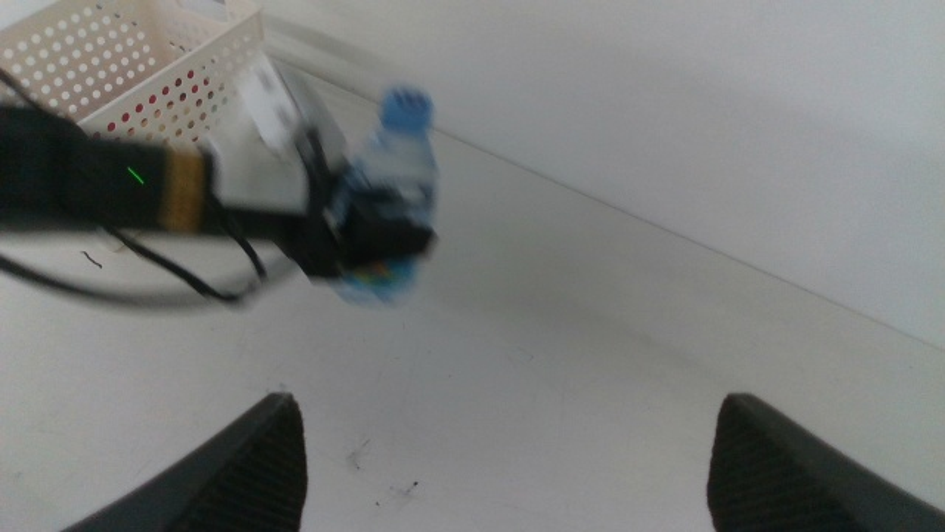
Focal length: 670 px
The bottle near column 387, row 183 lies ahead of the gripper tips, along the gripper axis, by 31 centimetres.
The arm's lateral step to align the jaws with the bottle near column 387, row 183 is 6 centimetres left.
